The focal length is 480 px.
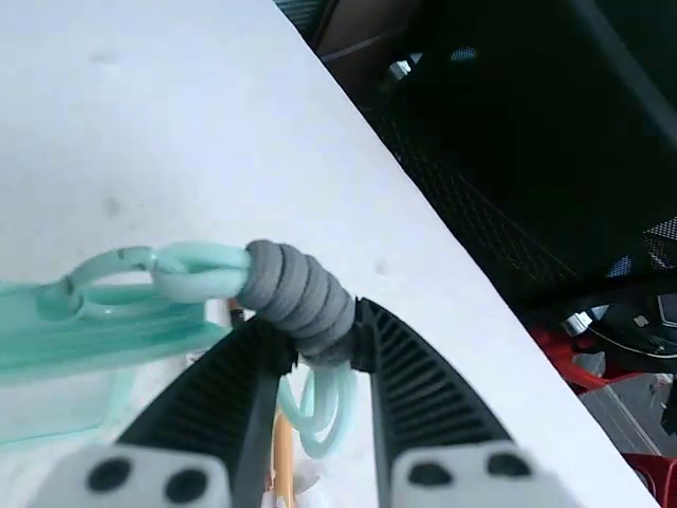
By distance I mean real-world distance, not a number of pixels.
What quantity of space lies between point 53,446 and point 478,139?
60.5 centimetres

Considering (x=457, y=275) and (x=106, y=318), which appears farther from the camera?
(x=457, y=275)

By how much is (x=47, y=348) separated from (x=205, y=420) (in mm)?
67

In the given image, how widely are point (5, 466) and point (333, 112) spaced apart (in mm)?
409

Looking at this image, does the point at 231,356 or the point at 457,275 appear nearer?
the point at 231,356

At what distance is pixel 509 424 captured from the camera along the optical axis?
1.429 ft

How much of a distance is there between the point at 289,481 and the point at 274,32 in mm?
449

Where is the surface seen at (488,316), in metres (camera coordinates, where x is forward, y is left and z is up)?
(0.487, -0.141, -0.064)

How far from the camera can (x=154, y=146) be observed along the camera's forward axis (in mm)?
381

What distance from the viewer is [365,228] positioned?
0.458 metres

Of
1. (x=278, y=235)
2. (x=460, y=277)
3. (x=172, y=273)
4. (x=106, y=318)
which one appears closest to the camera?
(x=172, y=273)

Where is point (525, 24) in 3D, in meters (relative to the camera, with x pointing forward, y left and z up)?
(0.559, -0.204, 0.268)

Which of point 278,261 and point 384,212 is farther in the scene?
point 384,212

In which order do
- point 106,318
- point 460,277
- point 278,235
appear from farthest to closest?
point 460,277 → point 278,235 → point 106,318

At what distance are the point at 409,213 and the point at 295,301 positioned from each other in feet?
1.308

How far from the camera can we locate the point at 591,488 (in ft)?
1.478

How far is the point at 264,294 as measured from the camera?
11.0 cm

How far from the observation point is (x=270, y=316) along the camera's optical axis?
115 mm

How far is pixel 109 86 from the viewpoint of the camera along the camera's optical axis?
0.386m

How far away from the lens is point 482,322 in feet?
1.572

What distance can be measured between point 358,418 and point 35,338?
271 mm

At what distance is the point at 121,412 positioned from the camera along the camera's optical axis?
28.3 cm

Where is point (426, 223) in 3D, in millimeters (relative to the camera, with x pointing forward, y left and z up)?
(507, -82, 32)
